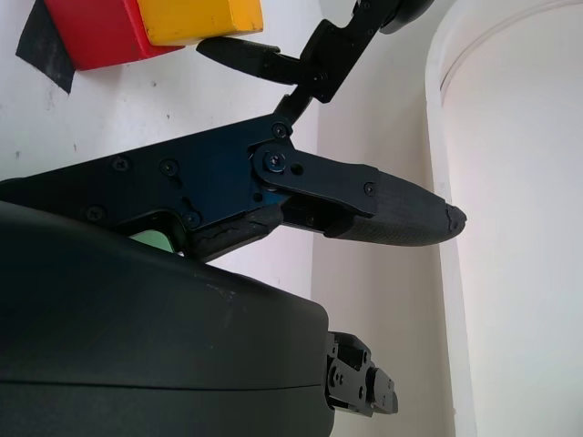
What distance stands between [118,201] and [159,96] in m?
0.224

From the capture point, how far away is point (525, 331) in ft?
2.041

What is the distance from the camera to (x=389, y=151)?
0.803m

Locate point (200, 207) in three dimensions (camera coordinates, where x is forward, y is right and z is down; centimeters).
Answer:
(8.0, -2.2, -0.3)

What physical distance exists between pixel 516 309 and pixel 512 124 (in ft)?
1.293

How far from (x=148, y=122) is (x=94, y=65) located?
0.065 meters

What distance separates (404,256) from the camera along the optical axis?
645mm

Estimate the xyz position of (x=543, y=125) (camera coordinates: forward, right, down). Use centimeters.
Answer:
(74.7, 51.5, -19.9)

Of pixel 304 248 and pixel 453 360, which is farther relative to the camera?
pixel 304 248

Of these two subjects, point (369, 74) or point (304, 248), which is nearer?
point (304, 248)

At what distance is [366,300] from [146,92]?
0.507m

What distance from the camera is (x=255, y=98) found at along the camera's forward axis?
462mm

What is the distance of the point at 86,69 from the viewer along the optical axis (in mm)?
192

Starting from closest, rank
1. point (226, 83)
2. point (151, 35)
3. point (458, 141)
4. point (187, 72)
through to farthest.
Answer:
point (151, 35)
point (187, 72)
point (226, 83)
point (458, 141)

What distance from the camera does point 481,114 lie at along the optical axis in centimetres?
79.1

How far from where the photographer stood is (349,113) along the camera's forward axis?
2.802 feet

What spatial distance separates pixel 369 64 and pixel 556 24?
0.426 m

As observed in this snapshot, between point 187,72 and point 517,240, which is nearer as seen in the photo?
point 187,72

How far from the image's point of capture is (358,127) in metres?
0.837

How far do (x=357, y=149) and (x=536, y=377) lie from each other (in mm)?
551

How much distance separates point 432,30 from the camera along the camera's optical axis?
0.869 m

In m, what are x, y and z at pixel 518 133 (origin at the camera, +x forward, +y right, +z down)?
(0.754, 0.467, -0.183)

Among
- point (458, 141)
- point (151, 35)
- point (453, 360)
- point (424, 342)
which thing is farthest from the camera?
point (458, 141)
